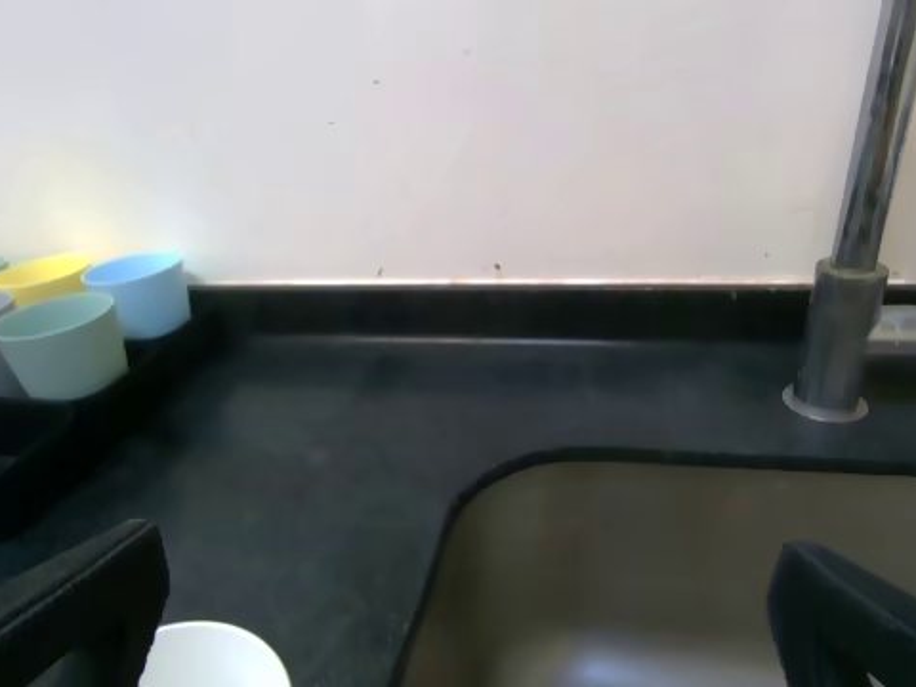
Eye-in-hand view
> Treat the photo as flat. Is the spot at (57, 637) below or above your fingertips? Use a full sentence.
In the photo, the spot at (57, 637) is below the fingertips.
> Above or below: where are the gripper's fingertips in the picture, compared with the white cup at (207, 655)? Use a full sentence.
The gripper's fingertips appear above the white cup at (207, 655) in the picture.
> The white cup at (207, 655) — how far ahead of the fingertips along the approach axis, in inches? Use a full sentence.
Along where the gripper points, the separation between its tips and the white cup at (207, 655) is 1.8 inches.
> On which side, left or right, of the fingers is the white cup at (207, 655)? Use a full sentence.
To center on the white cup at (207, 655), the arm must translate left.
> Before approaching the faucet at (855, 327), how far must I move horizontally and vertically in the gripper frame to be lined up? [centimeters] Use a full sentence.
The in-plane displacement from the gripper axis to the faucet at (855, 327) amounts to 21.5 centimeters right and 8.4 centimeters down.
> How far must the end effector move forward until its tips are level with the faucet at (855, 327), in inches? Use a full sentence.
In the gripper's forward direction, the gap from the tips to the faucet at (855, 327) measures 9.9 inches.
